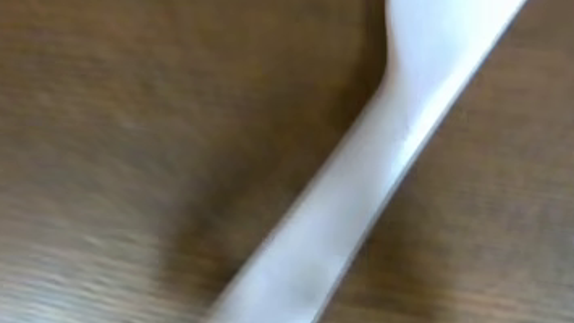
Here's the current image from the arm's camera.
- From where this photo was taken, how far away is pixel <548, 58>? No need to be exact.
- 0.10 m
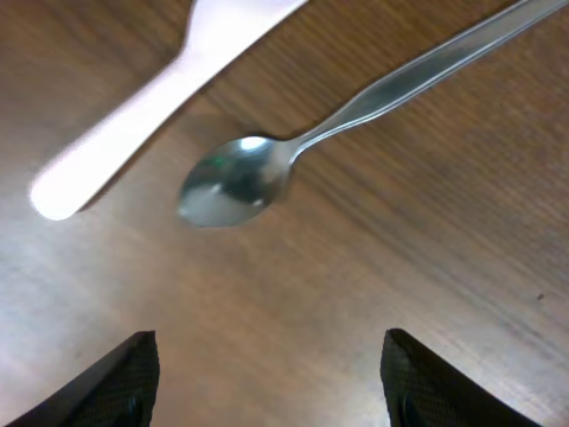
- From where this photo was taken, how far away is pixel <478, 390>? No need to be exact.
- 0.06 m
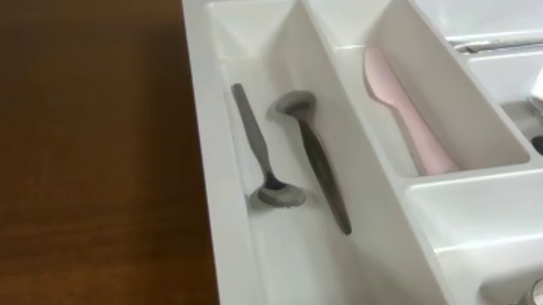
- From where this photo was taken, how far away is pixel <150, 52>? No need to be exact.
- 0.41 m
